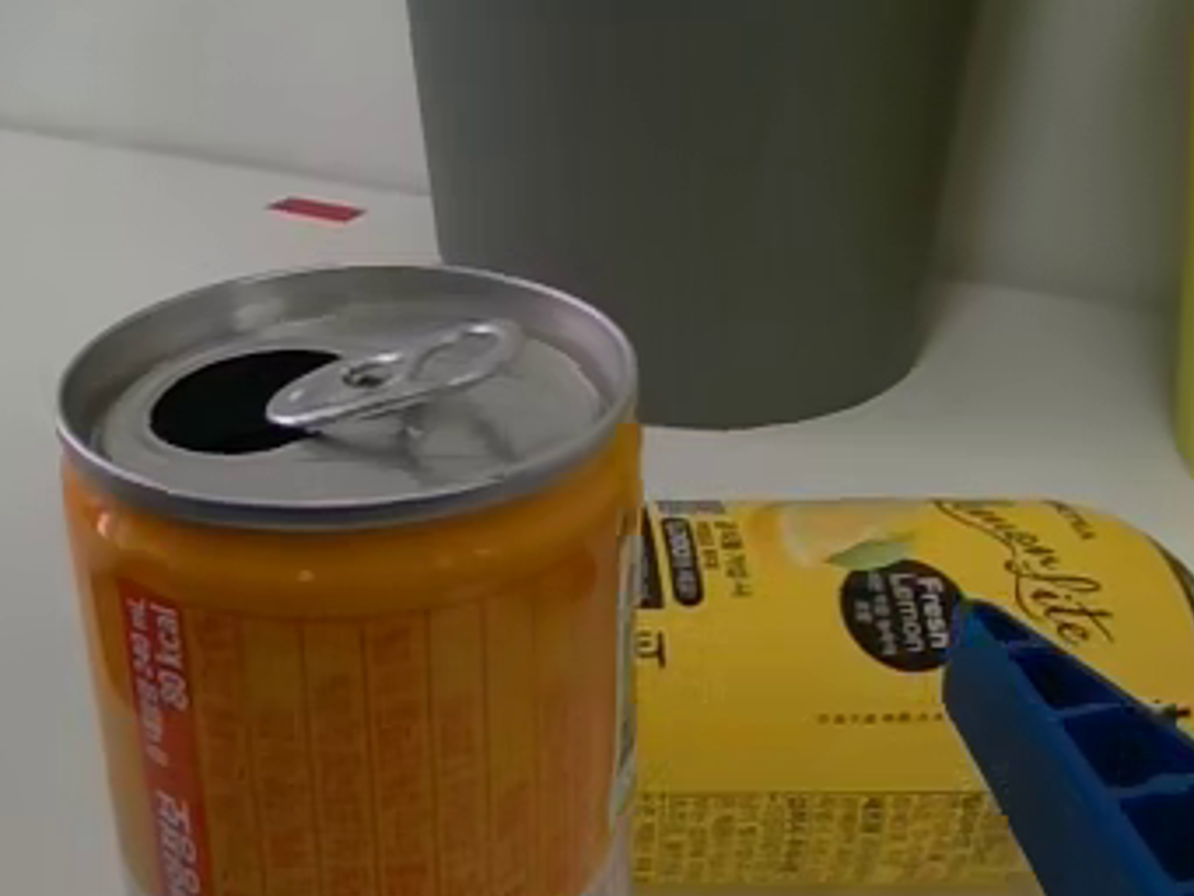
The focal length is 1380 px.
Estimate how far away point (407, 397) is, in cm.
12.0
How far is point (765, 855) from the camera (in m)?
0.216
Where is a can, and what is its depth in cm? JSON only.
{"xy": [362, 631], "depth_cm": 10.4}
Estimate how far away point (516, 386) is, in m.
0.122
